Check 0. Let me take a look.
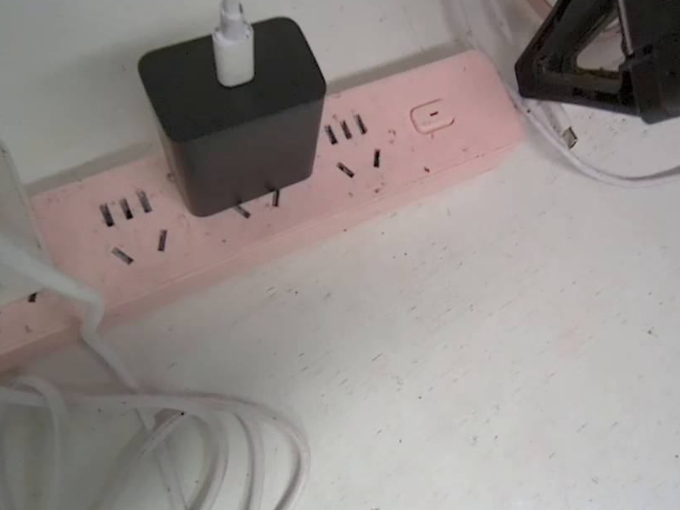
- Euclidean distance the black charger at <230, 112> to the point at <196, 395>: 0.105 m.
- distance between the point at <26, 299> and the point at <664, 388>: 0.260 m.
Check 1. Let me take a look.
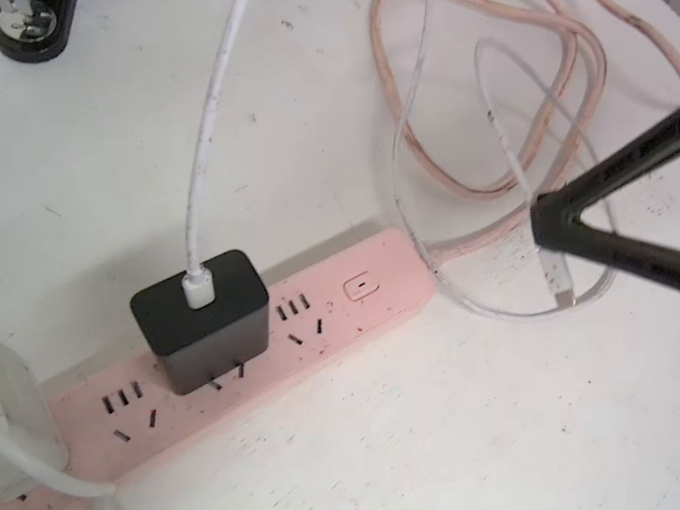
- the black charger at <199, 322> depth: 0.225 m.
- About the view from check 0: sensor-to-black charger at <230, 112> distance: 0.168 m.
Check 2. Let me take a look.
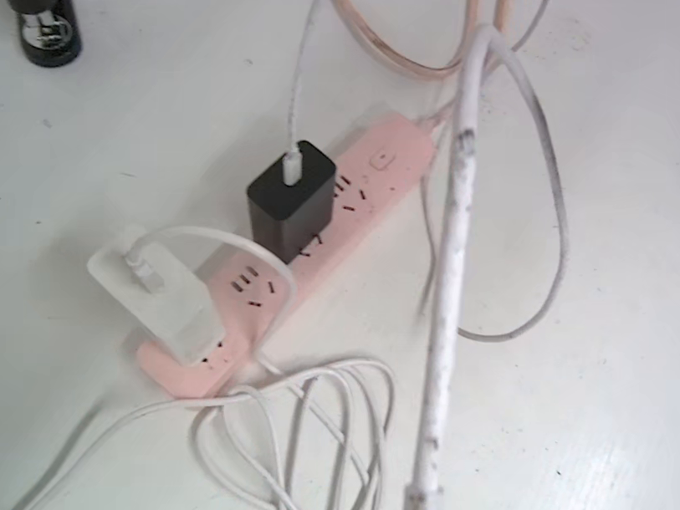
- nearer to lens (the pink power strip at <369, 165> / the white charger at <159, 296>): The white charger.
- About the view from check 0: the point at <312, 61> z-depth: 0.176 m.
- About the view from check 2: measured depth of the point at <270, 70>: 0.447 m.
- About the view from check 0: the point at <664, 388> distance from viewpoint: 0.242 m.
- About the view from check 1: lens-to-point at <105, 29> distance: 0.383 m.
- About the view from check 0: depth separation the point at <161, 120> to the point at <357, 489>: 0.051 m.
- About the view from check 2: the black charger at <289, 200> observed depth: 0.311 m.
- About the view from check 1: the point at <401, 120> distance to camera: 0.374 m.
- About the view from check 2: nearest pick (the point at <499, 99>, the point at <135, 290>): The point at <135, 290>.
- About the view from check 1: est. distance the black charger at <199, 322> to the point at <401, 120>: 0.206 m.
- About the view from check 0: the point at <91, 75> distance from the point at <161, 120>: 0.108 m.
